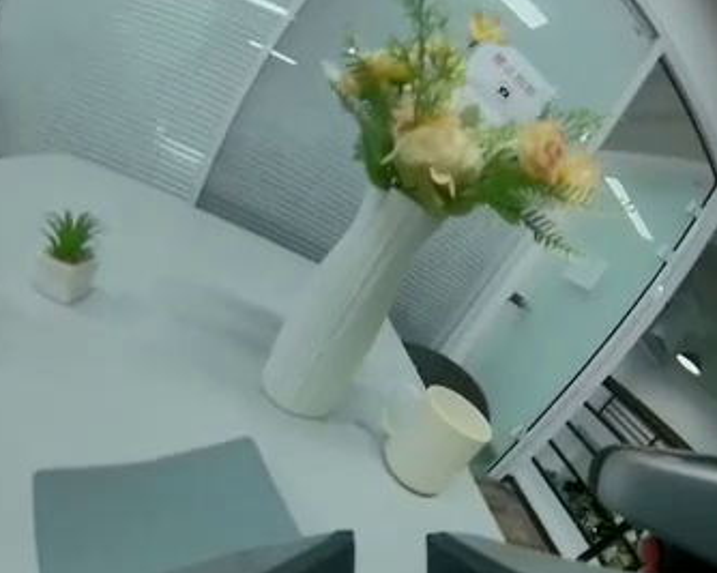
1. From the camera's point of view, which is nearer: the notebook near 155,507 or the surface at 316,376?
the notebook near 155,507
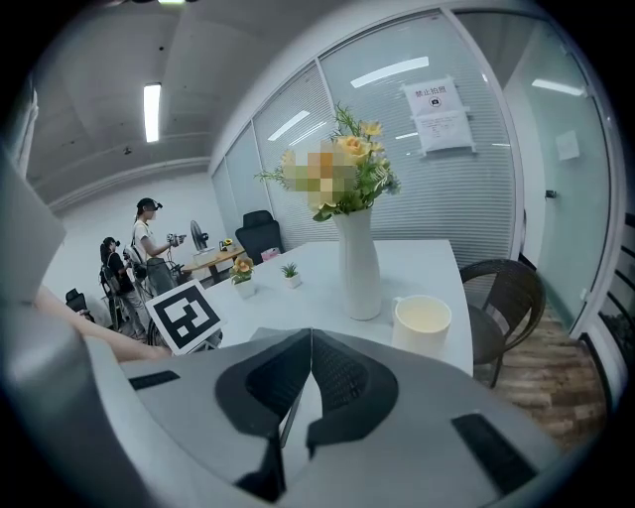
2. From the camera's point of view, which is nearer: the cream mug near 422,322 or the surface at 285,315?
the cream mug near 422,322
